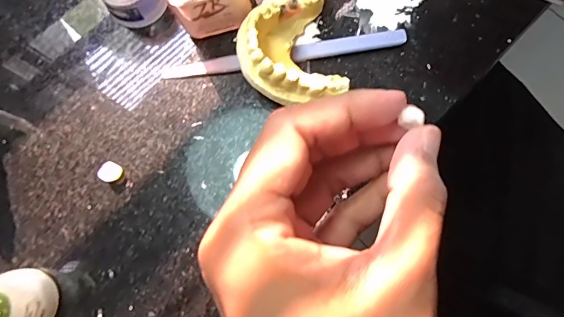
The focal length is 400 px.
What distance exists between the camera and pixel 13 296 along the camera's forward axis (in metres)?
0.205

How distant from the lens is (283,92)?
21.2 cm

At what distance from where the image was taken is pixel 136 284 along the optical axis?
0.217 m

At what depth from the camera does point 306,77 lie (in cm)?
20.7

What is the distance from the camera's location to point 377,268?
4.66 inches

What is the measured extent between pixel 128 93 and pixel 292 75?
10.0 cm

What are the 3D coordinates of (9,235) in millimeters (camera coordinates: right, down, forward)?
(-143, 40, 229)

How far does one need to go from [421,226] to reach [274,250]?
1.80 inches

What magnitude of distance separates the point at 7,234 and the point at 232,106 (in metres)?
0.136

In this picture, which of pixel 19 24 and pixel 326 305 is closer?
pixel 326 305

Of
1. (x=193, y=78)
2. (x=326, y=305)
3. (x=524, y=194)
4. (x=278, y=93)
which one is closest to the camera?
(x=326, y=305)

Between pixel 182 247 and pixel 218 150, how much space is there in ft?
0.178

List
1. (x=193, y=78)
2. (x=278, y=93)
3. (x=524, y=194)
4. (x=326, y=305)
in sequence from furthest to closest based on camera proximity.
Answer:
(x=524, y=194) > (x=193, y=78) > (x=278, y=93) > (x=326, y=305)

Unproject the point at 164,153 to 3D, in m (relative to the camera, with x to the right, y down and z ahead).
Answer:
(-0.064, -0.003, 0.230)

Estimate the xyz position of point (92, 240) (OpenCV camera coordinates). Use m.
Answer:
(-0.098, 0.043, 0.223)

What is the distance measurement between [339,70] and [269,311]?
15.4 cm

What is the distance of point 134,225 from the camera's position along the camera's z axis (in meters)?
0.223

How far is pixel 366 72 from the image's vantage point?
0.744 ft

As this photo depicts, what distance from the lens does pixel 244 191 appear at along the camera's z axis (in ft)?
0.402

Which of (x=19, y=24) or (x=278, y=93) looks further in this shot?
(x=19, y=24)

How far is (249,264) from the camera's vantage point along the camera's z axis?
0.376 feet

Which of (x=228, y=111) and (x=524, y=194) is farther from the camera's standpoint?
(x=524, y=194)

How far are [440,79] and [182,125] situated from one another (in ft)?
0.490
